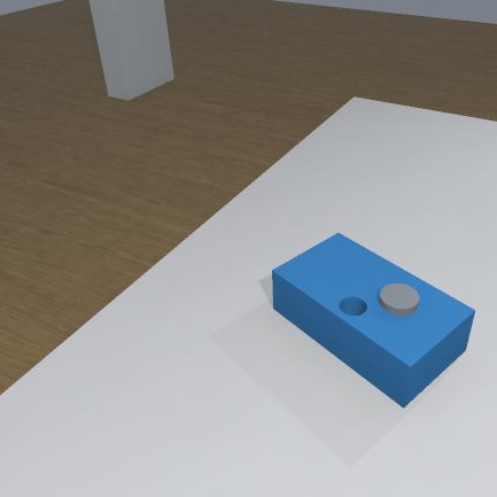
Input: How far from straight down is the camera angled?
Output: 54°
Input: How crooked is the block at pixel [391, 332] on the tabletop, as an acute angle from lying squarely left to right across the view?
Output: 51°
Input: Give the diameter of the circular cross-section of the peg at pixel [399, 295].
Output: 31 mm
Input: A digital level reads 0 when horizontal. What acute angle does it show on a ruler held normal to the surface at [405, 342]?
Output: 90°
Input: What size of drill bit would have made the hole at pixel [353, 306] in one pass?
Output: 23 mm
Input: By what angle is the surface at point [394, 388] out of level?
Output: 90°
